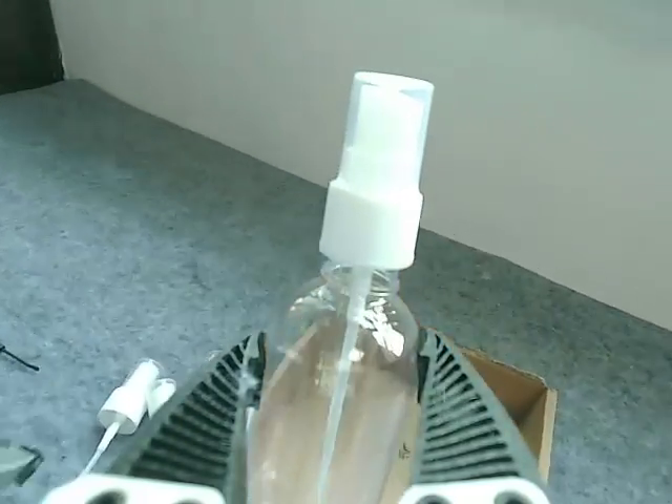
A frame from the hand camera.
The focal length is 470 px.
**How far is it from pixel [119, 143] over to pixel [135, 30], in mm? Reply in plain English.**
Roughly 137 mm in a straight line.

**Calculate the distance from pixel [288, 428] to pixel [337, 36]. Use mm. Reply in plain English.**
It's about 393 mm.

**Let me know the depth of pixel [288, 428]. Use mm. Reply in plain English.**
Around 121 mm.

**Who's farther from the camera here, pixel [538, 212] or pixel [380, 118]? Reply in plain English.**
Pixel [538, 212] is more distant.

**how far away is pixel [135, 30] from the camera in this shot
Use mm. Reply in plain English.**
The camera is 553 mm from pixel [135, 30].

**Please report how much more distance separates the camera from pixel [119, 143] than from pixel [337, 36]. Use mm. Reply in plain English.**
The gap is 102 mm.

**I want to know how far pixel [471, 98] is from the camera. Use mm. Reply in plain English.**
Close to 397 mm.

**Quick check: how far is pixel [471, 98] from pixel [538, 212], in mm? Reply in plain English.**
Straight line: 114 mm.

